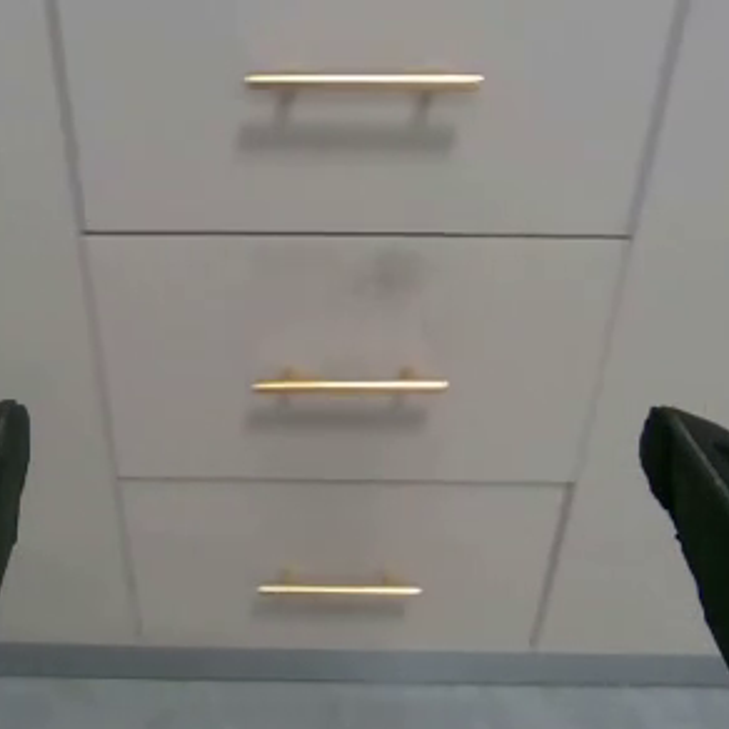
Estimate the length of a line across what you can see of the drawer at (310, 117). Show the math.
Real size ≈ 38.2 cm
Edge pixels: (73, 117), (647, 117)
Apparent size = 647 - 73 = 574 px
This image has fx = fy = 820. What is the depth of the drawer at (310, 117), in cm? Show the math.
Depth = focal length × real size / apparent size = 820 × 38.2 / 574 = 54.6 cm
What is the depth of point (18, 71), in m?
0.528
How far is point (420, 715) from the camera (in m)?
0.823
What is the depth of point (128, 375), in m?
0.663
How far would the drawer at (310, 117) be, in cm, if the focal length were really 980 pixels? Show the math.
Depth = focal length × real size / apparent size = 980 × 38.2 / 574 = 65.2 cm
